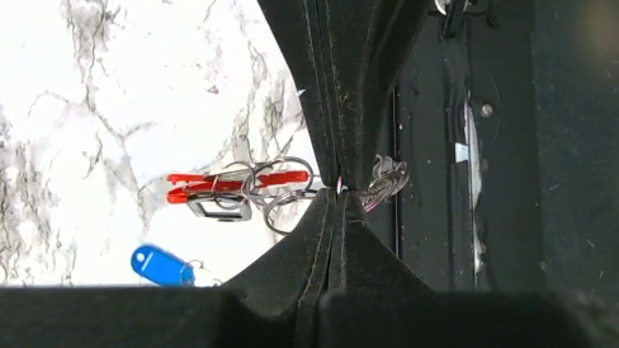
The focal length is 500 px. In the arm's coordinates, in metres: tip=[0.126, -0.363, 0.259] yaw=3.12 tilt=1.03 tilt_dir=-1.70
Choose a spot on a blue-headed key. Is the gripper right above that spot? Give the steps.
Blue-headed key: at (160, 267)
Going straight down, the gripper lands at: (297, 205)
Gap right in the image ≈ -0.099 m
Gap up in the image ≈ -0.044 m
Image right, in the arm's axes = (cos(yaw), sin(yaw)) = (cos(3.12), sin(3.12)) = (-1.000, 0.022)
Image up, in the arm's axes = (-sin(yaw), cos(yaw)) = (-0.022, -1.000)
Move = gap right * image right + gap up * image up = -0.099 * (-1.000, 0.022) + (-0.044) * (-0.022, -1.000) = (0.100, 0.042) m
Target = tip + move = (0.126, -0.363) + (0.100, 0.042) = (0.226, -0.321) m
Length of the move = sqrt(0.100^2 + 0.042^2) = 0.108 m
Lined up (within 0.02 m)? 0.108 >= 0.02, so no
